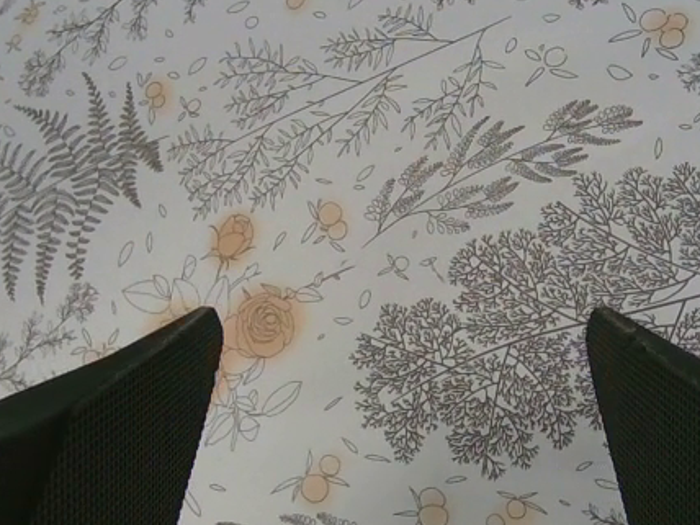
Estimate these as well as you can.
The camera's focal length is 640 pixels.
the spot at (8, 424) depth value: 8.6 centimeters.
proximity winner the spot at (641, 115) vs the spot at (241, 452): The spot at (641, 115).
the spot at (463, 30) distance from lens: 24.7 centimeters.
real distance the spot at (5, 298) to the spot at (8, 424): 26.2 centimeters.
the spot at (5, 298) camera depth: 32.0 centimeters.
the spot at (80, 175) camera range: 31.1 centimeters.
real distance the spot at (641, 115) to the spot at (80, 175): 24.7 centimeters.
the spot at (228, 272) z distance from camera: 27.5 centimeters.
